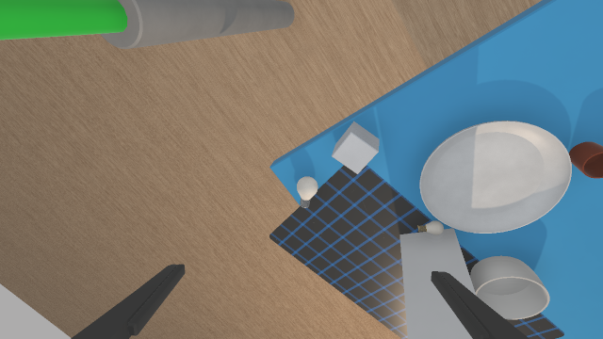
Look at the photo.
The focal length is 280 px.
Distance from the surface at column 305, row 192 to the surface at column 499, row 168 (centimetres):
27
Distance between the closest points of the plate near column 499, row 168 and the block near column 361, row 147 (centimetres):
7
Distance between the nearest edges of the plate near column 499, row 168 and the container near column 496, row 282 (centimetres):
6
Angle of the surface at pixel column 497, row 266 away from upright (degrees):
5
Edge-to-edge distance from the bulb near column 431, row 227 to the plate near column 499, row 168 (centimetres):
1
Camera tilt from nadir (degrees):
32
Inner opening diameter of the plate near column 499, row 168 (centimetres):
17
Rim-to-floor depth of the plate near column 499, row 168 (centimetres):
2
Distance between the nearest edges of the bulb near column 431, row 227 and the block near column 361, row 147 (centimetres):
14
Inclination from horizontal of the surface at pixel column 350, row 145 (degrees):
1
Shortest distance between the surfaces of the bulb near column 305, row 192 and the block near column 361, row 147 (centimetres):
7
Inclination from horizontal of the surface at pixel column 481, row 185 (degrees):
0
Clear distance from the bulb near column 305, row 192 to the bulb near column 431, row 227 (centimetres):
17
